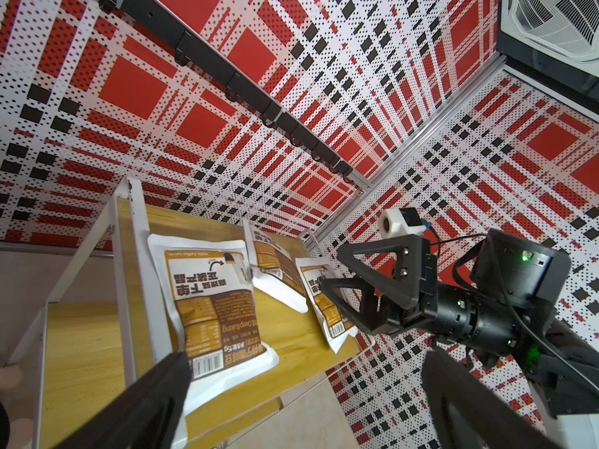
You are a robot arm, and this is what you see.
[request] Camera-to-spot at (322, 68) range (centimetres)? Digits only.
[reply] 48.4
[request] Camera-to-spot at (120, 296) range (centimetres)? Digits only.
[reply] 18.8
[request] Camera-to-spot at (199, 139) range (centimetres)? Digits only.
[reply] 49.2
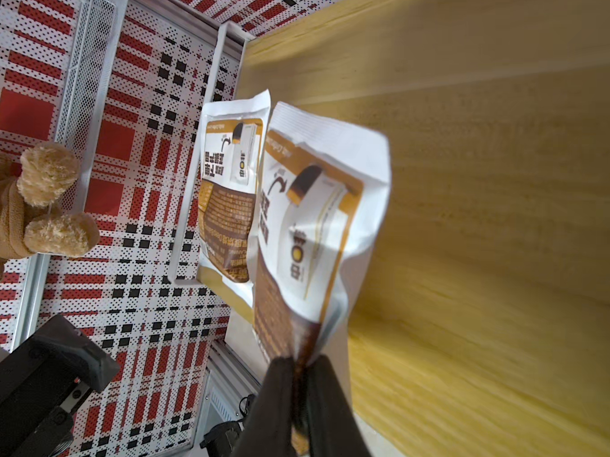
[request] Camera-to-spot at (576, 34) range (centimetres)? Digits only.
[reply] 10.0
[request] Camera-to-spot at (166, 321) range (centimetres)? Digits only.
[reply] 78.2
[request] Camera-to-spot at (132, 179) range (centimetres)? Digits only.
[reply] 66.4
